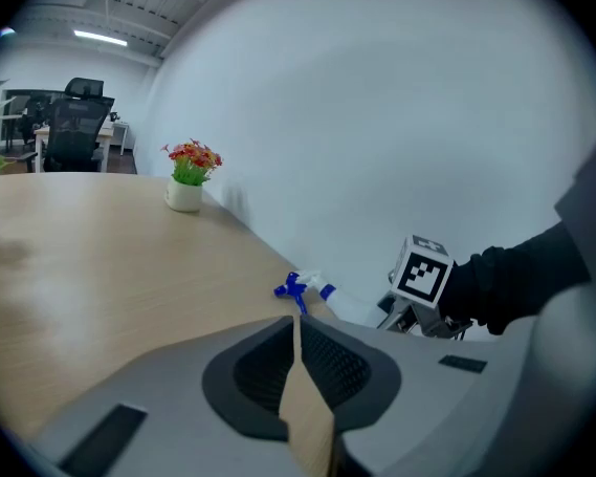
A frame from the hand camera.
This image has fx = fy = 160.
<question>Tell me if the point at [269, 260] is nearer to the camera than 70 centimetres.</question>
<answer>yes</answer>
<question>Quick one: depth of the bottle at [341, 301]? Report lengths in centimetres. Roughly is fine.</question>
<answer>28</answer>
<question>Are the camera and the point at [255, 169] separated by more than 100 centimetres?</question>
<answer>no</answer>
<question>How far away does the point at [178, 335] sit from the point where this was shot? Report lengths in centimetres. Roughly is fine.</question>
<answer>18</answer>
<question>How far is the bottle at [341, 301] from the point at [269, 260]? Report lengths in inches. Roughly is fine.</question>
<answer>9</answer>
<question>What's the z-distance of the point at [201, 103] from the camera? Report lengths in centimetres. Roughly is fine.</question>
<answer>67</answer>
